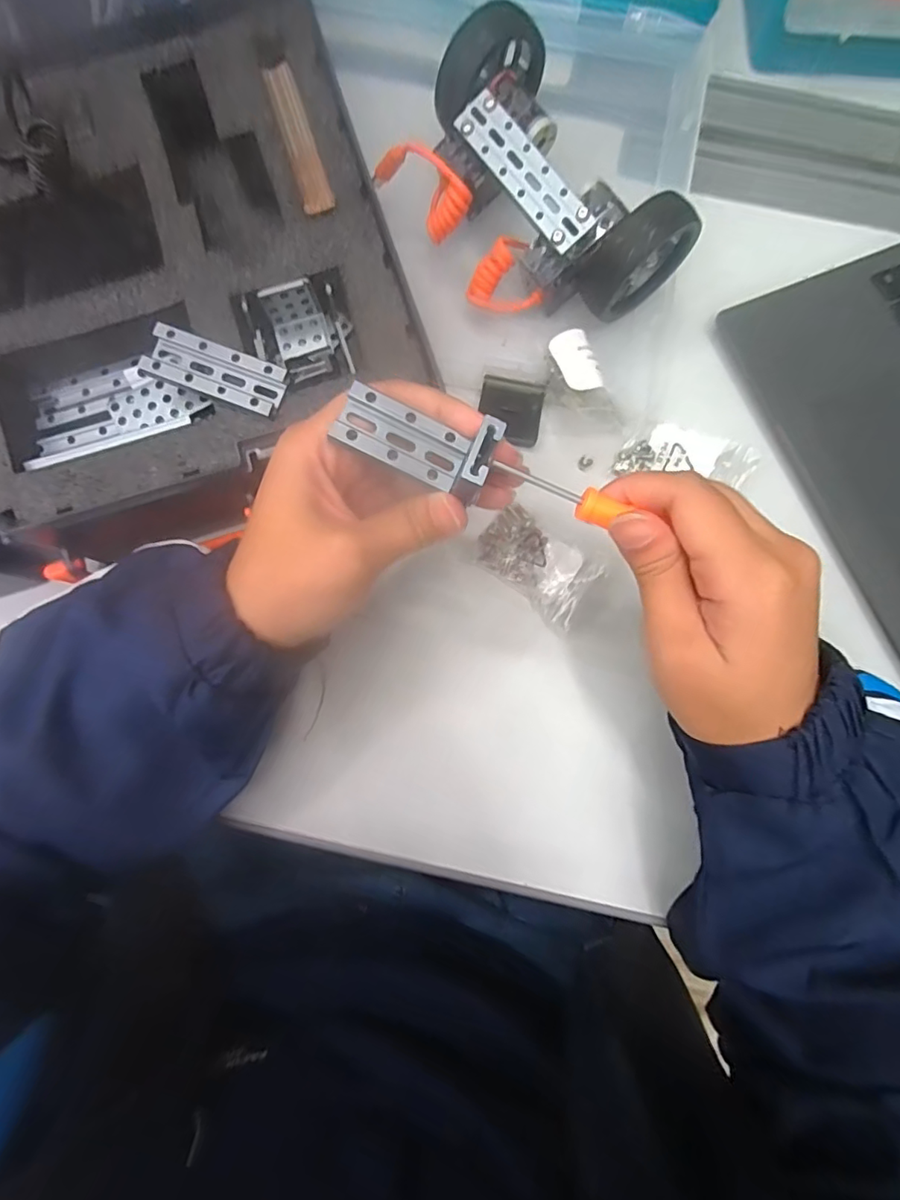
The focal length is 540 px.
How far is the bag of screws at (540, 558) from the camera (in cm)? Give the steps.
Edges: (485, 528), (582, 599)
Physical span ≈ 6.7 cm
Apparent span = √((582 - 485)² + (599 - 528)²) = 120 px
Distance = focal length · physical span / apparent span = 540 · 6.7 / 120 = 30.1 cm
